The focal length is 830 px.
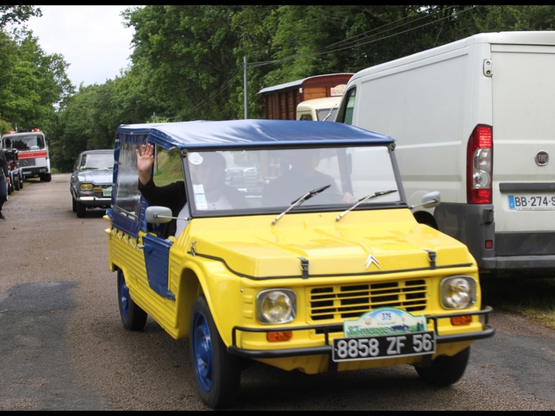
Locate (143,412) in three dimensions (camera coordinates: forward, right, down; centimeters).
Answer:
(516, -83, 126)

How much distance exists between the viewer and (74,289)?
10.3 m

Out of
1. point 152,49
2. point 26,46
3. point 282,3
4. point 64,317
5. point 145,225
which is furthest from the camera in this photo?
point 26,46

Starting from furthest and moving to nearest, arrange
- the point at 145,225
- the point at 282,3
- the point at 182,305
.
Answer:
the point at 282,3
the point at 145,225
the point at 182,305

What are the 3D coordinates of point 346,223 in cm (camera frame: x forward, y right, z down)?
(584, 49, 11)

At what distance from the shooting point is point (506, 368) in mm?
6170

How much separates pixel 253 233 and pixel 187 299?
2.06 ft

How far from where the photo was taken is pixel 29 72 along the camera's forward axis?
68.7m

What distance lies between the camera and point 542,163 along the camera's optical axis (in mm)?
7819

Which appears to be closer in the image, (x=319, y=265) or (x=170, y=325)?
(x=319, y=265)

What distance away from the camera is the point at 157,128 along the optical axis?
6.49 metres

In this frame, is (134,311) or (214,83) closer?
(134,311)

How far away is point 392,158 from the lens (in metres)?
6.32

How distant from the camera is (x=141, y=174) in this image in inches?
255

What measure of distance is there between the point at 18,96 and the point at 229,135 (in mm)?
64093

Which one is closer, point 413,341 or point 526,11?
point 413,341

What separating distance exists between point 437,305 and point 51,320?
474 cm

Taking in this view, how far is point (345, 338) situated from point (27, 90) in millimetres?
68790

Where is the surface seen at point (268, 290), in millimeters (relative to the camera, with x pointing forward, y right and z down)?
(4645, -50, 457)

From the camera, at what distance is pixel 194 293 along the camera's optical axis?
5.67 m

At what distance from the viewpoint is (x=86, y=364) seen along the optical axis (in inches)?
256

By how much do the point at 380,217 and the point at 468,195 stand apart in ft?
6.58

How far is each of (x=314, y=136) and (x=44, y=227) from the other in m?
14.0
